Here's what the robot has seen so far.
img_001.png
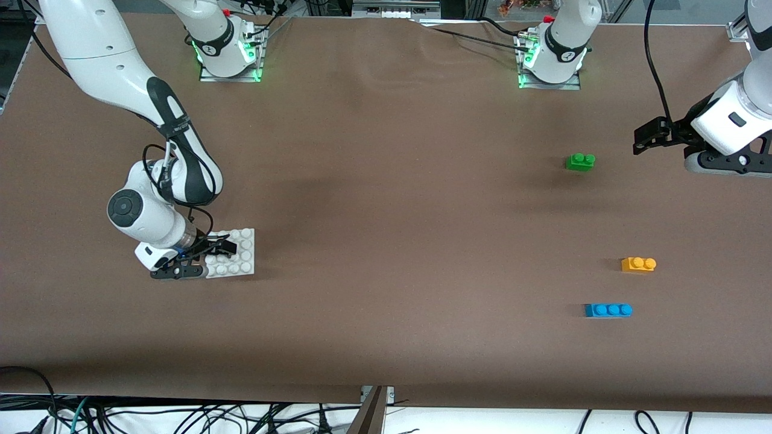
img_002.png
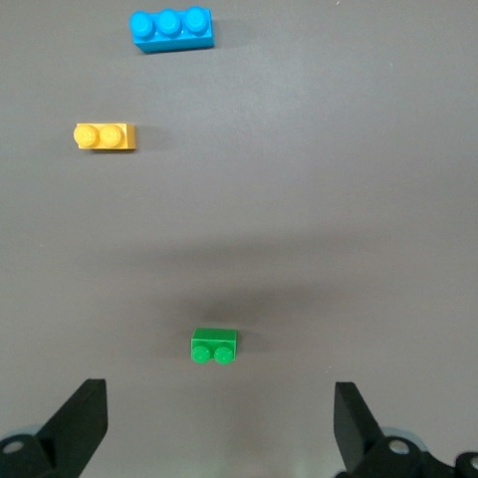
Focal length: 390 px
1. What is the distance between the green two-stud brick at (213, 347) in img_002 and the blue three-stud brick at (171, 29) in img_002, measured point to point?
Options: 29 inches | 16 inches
16 inches
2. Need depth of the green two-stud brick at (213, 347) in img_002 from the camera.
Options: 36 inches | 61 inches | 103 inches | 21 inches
21 inches
